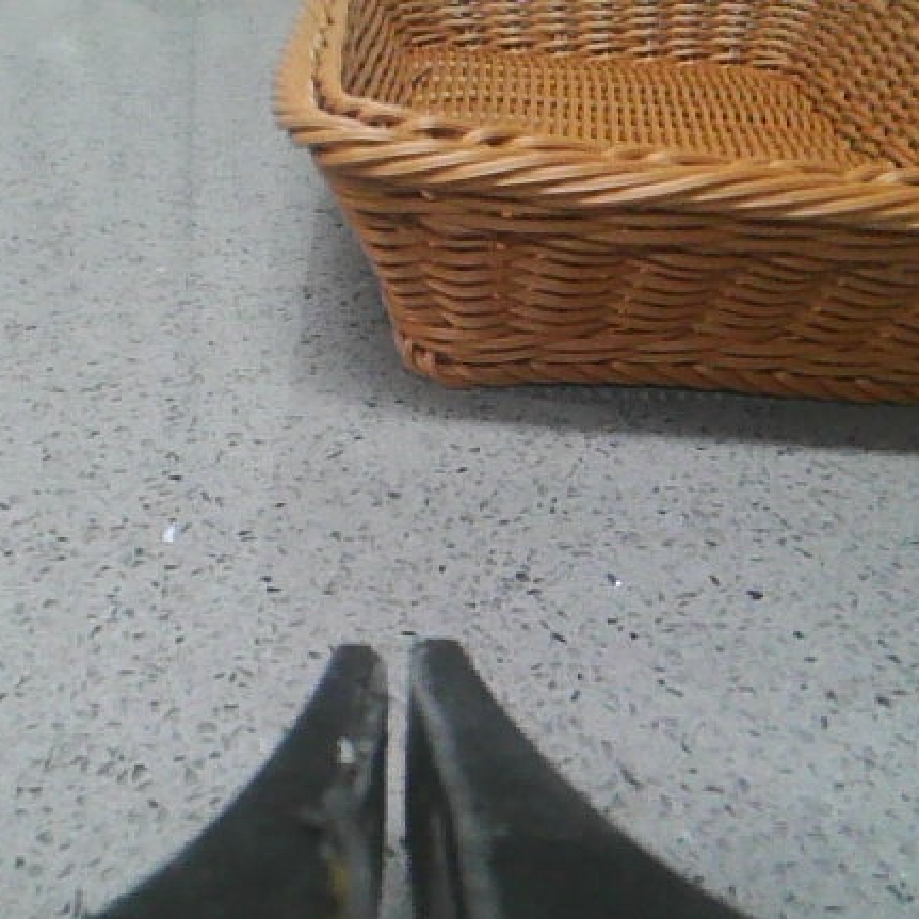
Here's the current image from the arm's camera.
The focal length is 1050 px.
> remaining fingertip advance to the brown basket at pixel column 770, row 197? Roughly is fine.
Around 0.11 m forward.
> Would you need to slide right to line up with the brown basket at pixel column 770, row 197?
yes
